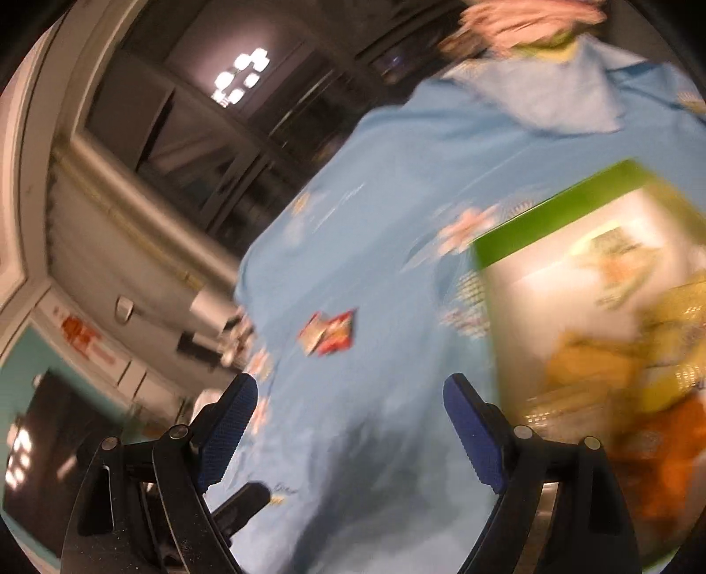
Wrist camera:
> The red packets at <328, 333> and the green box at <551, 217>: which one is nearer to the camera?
The green box.
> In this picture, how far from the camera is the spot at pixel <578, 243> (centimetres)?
About 18.0cm.
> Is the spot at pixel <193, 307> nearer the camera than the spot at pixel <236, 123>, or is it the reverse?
The spot at pixel <236, 123>.
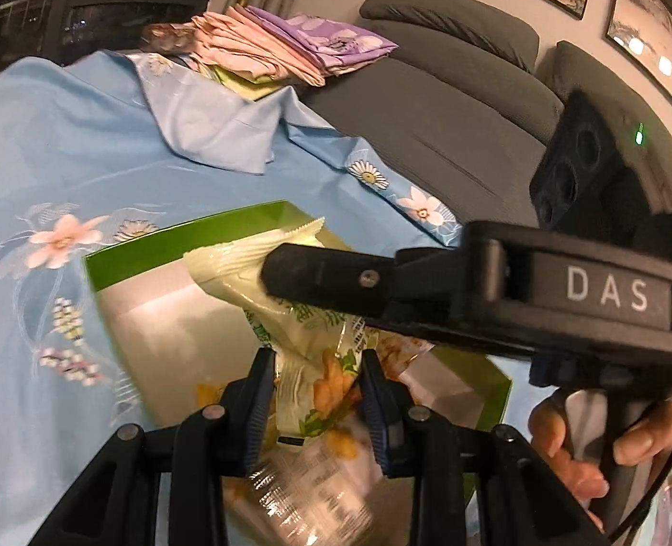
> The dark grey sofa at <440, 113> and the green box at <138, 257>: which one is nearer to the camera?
The green box.
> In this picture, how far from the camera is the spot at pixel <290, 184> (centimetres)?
About 49.3cm.
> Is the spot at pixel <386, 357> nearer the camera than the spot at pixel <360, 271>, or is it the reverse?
The spot at pixel <360, 271>.
